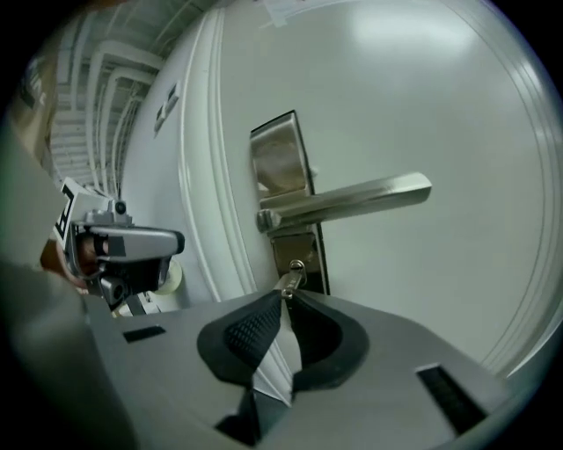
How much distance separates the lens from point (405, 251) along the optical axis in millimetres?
117

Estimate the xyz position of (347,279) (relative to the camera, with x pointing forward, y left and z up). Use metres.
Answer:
(0.150, -0.078, -0.068)

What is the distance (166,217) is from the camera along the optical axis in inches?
13.62

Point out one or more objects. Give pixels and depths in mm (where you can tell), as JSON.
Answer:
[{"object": "keyhole", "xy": [299, 264], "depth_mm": 163}, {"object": "small metal key", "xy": [289, 282]}, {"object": "lever handle", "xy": [352, 201], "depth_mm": 76}]

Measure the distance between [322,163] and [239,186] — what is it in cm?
12.7

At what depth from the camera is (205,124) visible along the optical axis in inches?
7.83

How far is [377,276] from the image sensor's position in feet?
0.438

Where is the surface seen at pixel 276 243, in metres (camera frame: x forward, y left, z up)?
(0.174, 0.010, -0.025)

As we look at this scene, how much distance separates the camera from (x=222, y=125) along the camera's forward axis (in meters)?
0.195

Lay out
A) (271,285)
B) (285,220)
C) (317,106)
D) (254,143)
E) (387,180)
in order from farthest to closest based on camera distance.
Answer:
1. (271,285)
2. (254,143)
3. (317,106)
4. (285,220)
5. (387,180)

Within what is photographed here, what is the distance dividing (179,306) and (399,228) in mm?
801

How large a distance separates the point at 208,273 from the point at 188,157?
0.232m

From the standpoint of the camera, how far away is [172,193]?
303mm

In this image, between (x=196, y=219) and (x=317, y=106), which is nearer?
(x=317, y=106)

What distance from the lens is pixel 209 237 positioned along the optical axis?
8.86 inches

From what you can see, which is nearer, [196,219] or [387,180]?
[387,180]

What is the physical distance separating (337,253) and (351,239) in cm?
2.4

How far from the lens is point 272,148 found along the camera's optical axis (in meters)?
0.154
